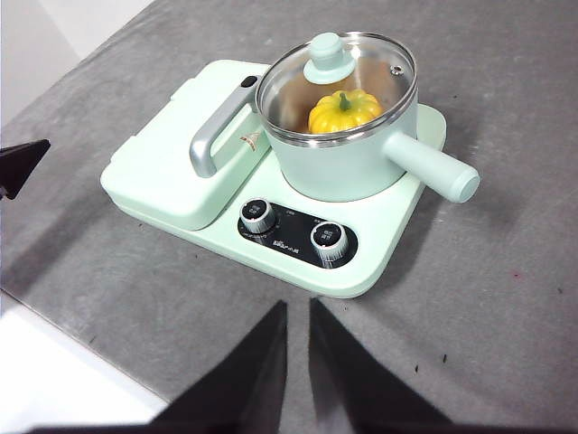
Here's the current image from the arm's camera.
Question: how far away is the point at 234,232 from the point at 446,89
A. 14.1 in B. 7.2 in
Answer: A

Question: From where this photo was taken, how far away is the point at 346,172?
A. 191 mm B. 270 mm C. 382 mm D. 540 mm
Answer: C

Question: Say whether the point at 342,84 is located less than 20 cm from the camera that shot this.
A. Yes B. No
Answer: B

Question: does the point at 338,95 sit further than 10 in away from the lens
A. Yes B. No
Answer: A

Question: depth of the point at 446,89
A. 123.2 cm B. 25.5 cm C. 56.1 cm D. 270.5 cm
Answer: C

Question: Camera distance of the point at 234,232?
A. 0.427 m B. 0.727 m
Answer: A

